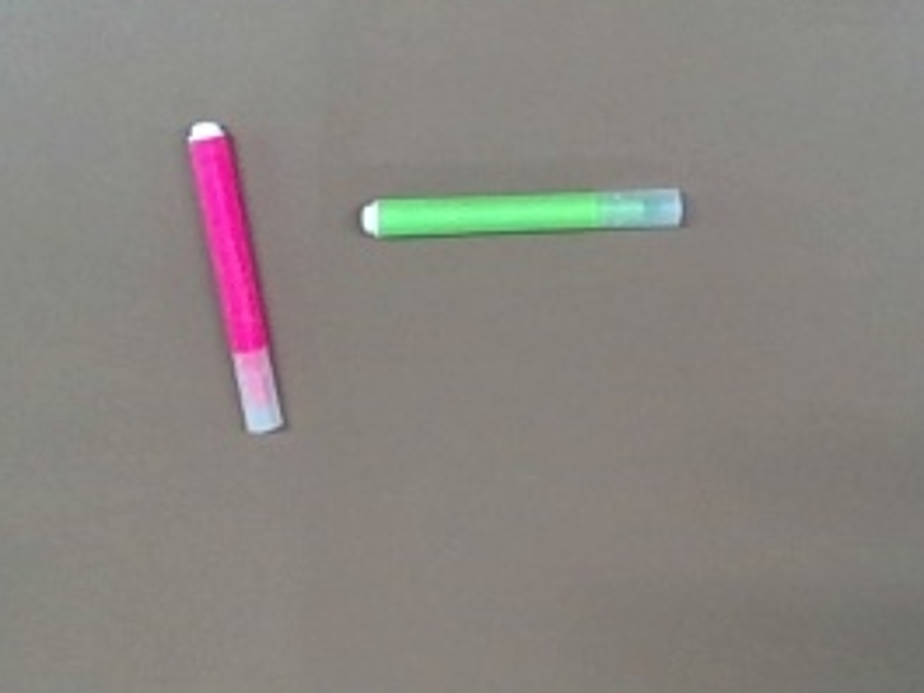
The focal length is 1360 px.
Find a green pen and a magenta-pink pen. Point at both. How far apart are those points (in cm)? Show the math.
Green pen: at (635, 208), depth ≈ 56.9 cm
Magenta-pink pen: at (208, 145), depth ≈ 56.3 cm
Gap across the image ≈ 18.0 cm
Depth gap = 56.9 - 56.3 = 0.6 cm
Distance = √(gap across the image² + depth gap²) = √(18.0² + 0.6²) = 18.0 cm
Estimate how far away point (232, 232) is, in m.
0.571
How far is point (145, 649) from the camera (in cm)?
61.3
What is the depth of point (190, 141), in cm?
56.5
